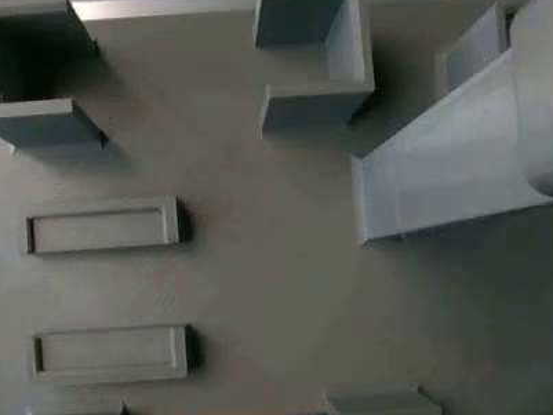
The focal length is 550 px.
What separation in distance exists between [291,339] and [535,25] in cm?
14.5

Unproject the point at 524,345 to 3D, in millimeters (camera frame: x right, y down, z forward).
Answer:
(94, 53, 213)

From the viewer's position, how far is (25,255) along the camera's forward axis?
0.645 ft

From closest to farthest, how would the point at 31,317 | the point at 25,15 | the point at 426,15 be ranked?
the point at 25,15
the point at 31,317
the point at 426,15

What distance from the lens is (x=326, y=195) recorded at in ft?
0.689

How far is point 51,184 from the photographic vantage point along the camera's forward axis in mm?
200

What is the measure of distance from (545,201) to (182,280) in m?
0.135

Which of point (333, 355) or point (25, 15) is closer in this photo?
point (25, 15)

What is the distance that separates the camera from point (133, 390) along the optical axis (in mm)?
195

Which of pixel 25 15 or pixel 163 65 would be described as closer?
pixel 25 15

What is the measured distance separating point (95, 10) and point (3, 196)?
82mm

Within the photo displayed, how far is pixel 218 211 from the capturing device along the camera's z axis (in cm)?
20.5

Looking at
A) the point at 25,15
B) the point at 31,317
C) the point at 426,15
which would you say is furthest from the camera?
the point at 426,15

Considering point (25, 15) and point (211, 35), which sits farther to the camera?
point (211, 35)

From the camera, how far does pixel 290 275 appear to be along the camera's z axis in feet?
0.675

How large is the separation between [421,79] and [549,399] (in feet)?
0.429

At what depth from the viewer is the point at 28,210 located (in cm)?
18.8

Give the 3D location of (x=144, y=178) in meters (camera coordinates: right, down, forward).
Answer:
(-0.050, -0.011, 0.204)

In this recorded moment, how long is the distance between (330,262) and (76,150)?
0.343ft

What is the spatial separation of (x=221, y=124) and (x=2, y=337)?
115 millimetres

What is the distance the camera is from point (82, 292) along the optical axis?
0.646 feet

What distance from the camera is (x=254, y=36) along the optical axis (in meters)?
0.208

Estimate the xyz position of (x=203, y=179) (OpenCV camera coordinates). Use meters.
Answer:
(-0.028, -0.010, 0.206)
